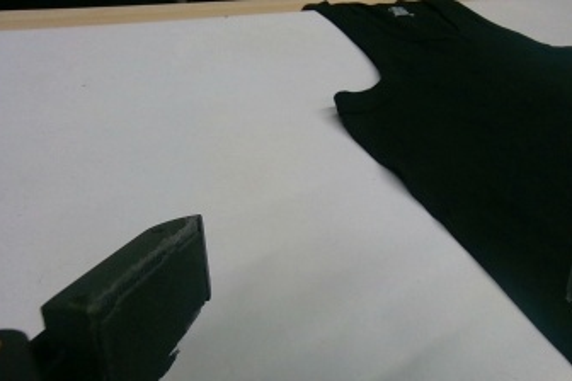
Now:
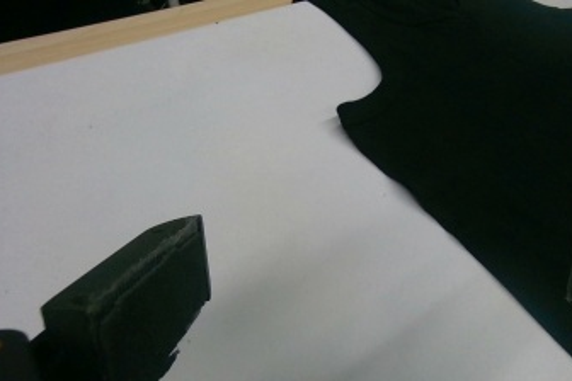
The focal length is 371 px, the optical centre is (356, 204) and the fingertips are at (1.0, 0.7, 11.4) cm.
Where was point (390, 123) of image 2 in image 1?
[385, 116]
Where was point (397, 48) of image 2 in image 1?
[397, 56]
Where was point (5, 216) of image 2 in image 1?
out of view
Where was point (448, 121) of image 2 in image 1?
[442, 122]
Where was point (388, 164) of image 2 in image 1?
[380, 151]
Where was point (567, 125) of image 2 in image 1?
[557, 138]
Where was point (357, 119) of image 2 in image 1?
[353, 109]
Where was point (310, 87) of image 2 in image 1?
[309, 78]
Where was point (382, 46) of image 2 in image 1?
[383, 54]
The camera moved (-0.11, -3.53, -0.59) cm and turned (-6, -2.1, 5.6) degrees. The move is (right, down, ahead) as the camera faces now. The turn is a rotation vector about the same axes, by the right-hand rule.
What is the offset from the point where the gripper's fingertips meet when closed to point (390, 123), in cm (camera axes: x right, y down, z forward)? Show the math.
Match in image 1: (385, 116)
Lens distortion: small
Corrected for the turn = (385, 116) rotated by (6, 2.1, -5.6) degrees = (389, 70)
Shift in y = 70 − 123 = -53 px
Pixels from centre = 70 − 204 = -134 px
Depth = (focal length × move down − pixels from centre × move ahead) / shift = (371 × (-3.53) − (-134) × (-0.59)) / (-53) = (-1309.63 − 79.06) / (-53) = -1388.69 / (-53) = 26.2 cm
Right of the camera = (x − centre x) × depth / focal length = (390 − 356) × 26.2 / 371 = 2.4 cm
Down from the camera = (y − centre y) × depth / focal length = (123 − 204) × 26.2 / 371 = -5.7 cm
Offset = (right, down, depth) − fingertips = (2.4, -5.7, 26.2) − (1.0, 0.7, 11.4) = (1.4, -6.4, 14.8) cm
Would closing now pinch that exact spot? no
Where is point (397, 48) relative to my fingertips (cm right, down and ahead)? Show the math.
Match in image 1: (397, 56)
Lens distortion: small
Corrected for the turn = (397, 56) rotated by (6, 2.1, -5.6) degrees = (396, 4)
Shift in y = 4 − 48 = -44 px
Pixels from centre = 4 − 204 = -200 px
Depth = (focal length × move down − pixels from centre × move ahead) / shift = (371 × (-3.53) − (-200) × (-0.59)) / (-44) = (-1309.63 − 118) / (-44) = -1427.63 / (-44) = 32.4 cm
Right of the camera ≈ 3.7 cm
Down from the camera ≈ -13.8 cm
Offset = (right, down, depth) − fingertips = (3.7, -13.8, 32.4) − (1.0, 0.7, 11.4) = (2.7, -14.5, 21.0) cm
Would closing now pinch that exact spot? no
